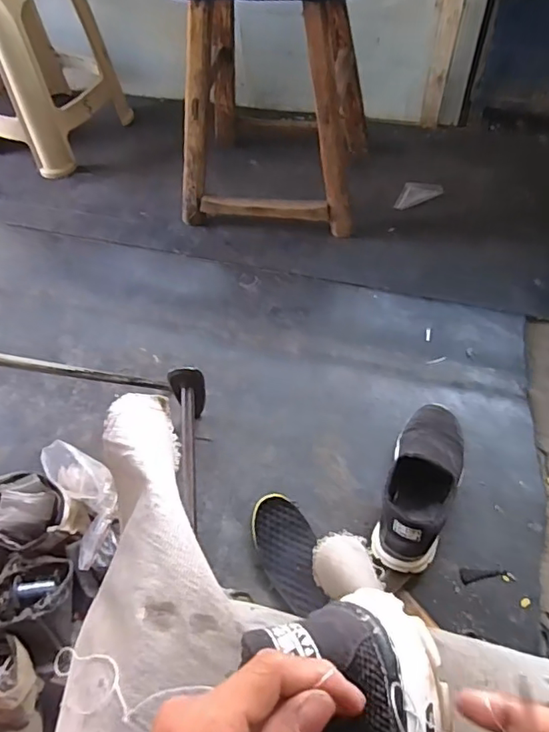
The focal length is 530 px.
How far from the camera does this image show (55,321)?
0.995 meters

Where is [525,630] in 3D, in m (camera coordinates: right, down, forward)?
(0.321, 0.337, 0.704)

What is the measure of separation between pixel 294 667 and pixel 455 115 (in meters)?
1.290

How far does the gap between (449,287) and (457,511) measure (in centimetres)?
43.1

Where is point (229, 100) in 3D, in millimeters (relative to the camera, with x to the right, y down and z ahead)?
(-96, -573, 1123)

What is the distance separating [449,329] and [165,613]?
0.791 meters

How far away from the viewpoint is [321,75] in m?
0.872

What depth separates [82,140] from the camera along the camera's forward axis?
1.197 m

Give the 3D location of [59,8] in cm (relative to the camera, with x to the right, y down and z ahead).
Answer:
(-49.1, -81.9, 117.7)

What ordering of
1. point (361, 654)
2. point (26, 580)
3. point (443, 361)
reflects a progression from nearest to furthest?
1. point (361, 654)
2. point (26, 580)
3. point (443, 361)

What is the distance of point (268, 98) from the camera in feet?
4.300

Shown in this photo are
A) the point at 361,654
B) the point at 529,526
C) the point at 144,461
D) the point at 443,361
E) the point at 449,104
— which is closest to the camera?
the point at 361,654

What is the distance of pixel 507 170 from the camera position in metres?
1.148

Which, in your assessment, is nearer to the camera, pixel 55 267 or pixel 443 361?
pixel 443 361

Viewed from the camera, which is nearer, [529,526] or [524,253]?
[529,526]

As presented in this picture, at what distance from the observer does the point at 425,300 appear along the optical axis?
100.8 centimetres

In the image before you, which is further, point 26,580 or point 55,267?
point 55,267

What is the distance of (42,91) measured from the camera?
3.522 ft

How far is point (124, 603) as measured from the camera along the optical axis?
0.337 meters

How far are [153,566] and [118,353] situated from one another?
0.673 meters

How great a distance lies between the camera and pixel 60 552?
714mm

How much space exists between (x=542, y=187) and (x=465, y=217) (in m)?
0.182

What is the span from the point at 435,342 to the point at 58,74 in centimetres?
112.6
